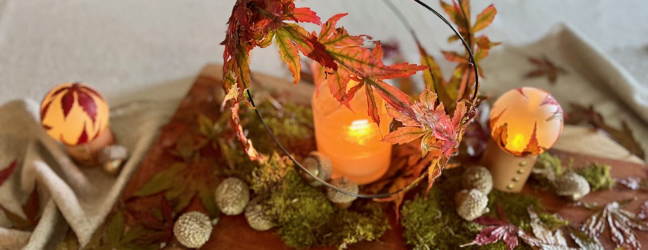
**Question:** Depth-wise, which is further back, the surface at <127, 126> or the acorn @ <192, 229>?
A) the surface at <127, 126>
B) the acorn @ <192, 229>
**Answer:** A

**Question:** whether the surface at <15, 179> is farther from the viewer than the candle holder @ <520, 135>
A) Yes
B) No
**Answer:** A

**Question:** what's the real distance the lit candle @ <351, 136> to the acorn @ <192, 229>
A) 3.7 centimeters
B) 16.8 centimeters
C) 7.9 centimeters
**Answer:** B

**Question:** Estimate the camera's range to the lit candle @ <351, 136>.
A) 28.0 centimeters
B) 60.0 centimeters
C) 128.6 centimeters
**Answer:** B

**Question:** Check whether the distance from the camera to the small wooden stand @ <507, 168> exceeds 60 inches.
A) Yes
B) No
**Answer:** B

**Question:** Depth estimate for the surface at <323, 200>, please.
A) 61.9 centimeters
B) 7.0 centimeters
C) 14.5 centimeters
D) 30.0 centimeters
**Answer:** A

